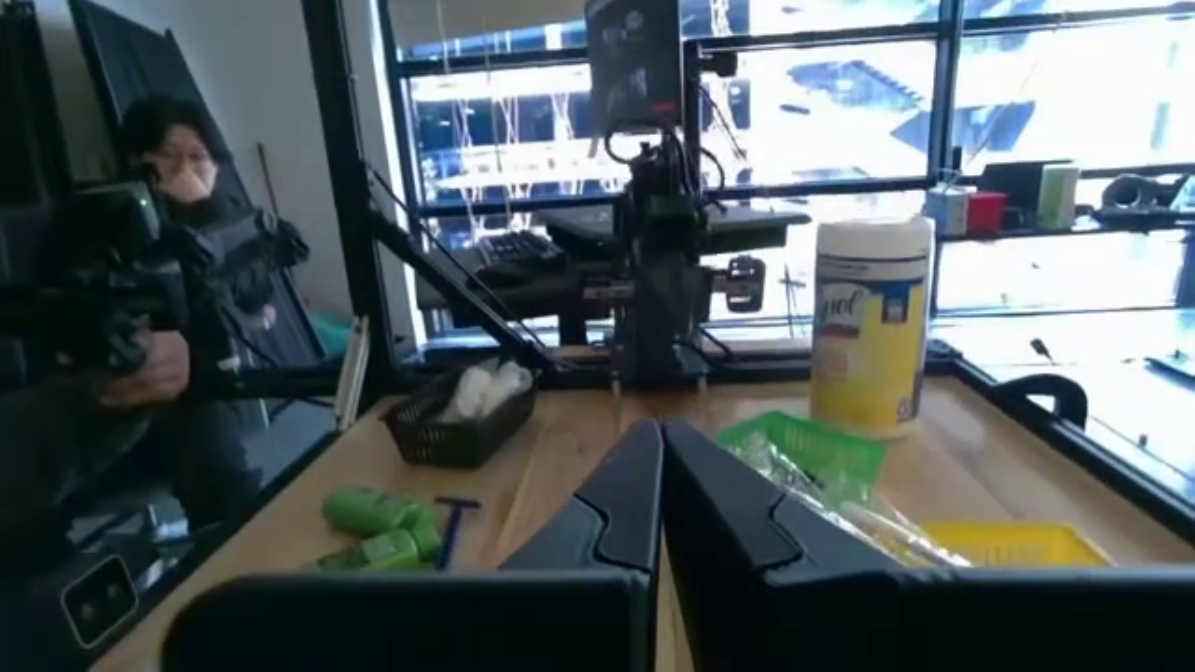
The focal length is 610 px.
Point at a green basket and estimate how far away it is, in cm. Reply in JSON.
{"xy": [841, 458], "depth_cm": 48.7}
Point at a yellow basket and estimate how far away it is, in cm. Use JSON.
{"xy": [998, 544], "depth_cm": 35.9}
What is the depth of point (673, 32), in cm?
112.9
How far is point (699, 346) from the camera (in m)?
0.798
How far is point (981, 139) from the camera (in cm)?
335.3
